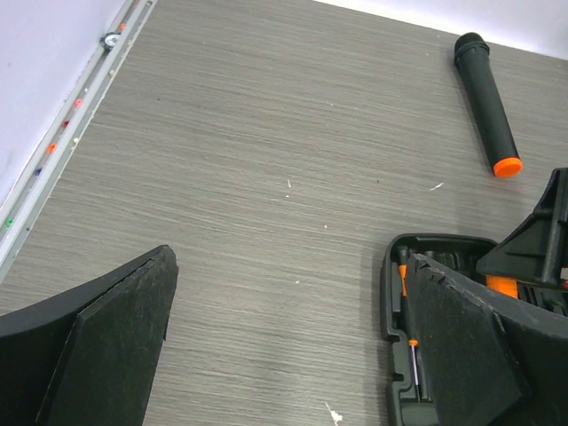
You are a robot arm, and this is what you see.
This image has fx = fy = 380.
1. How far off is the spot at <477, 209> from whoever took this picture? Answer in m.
0.461 meters
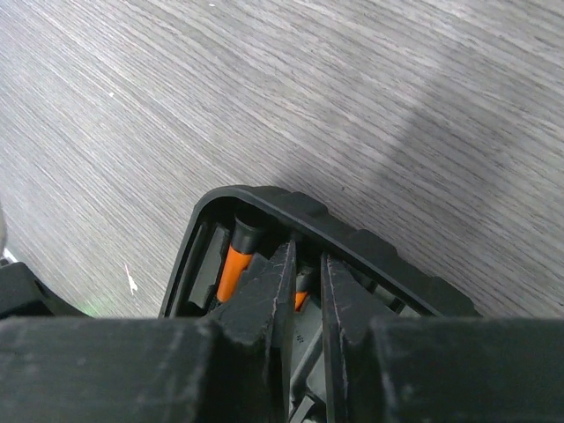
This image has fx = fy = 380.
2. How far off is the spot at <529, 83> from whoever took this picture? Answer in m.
0.110 meters
